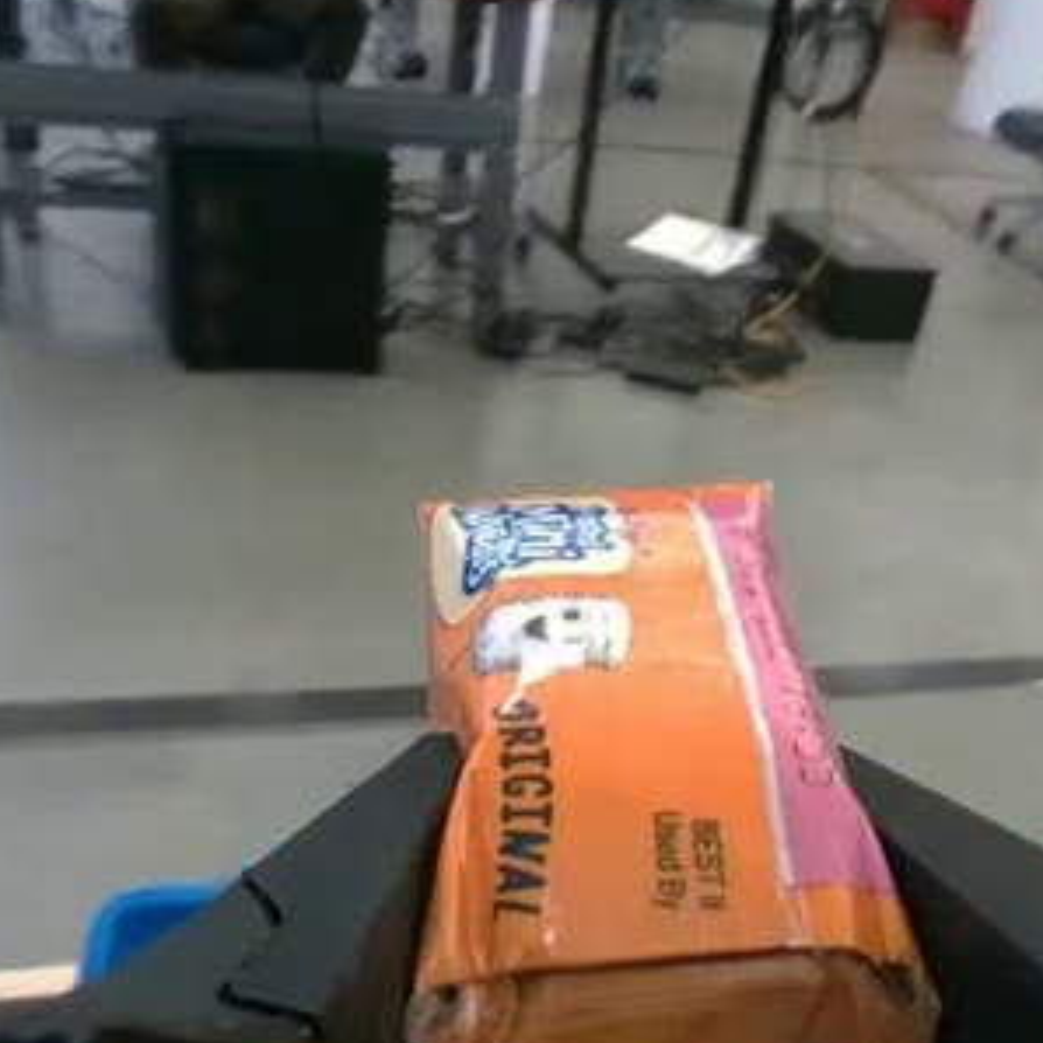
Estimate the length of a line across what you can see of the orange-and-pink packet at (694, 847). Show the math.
True span: about 3.1 cm
Opposite edges: (442, 847), (880, 847)
Apparent span = 880 - 442 = 438 px
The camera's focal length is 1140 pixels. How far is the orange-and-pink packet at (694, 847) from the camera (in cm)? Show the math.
Depth = focal length * true span / apparent span = 1140 * 3.1 / 438 = 8.1 cm
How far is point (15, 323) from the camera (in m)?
2.55
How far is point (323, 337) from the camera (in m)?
2.47
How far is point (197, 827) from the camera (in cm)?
138.4
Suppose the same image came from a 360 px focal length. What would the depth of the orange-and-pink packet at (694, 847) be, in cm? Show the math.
Depth = focal length * true span / apparent span = 360 * 3.1 / 438 = 2.5 cm
